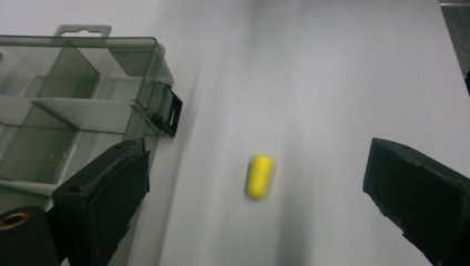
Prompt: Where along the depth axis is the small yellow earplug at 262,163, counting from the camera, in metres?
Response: Roughly 0.144m.

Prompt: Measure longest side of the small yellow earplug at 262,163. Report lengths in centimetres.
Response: Roughly 2.5cm.

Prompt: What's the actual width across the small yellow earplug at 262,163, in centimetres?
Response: Roughly 1.2cm.

